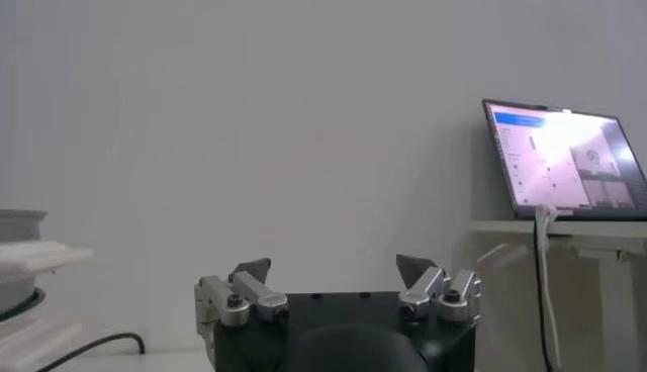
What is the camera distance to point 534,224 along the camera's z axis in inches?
18.88

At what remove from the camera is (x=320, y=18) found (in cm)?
64.9

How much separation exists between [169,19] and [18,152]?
0.32 meters

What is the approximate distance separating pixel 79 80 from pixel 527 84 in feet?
2.92

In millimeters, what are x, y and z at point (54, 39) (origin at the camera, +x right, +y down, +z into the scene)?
(-438, -241, 534)

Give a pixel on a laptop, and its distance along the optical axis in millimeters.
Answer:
(566, 157), 688 millimeters

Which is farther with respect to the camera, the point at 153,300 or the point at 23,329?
the point at 153,300

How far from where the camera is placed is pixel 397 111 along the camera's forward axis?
0.68 m

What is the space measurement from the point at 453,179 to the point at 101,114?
2.155 feet

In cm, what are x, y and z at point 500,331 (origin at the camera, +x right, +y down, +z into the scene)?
(35.5, 28.8, 67.9)

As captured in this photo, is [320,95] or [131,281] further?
[320,95]

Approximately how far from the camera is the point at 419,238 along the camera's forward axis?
66.7 centimetres

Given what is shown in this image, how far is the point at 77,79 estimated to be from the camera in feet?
1.77

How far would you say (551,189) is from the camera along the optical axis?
63.9cm

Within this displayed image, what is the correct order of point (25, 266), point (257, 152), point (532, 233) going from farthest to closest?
point (257, 152), point (532, 233), point (25, 266)

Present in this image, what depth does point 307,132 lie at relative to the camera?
2.056ft

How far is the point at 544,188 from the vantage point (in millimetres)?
636

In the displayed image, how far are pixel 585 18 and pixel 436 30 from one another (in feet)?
1.40
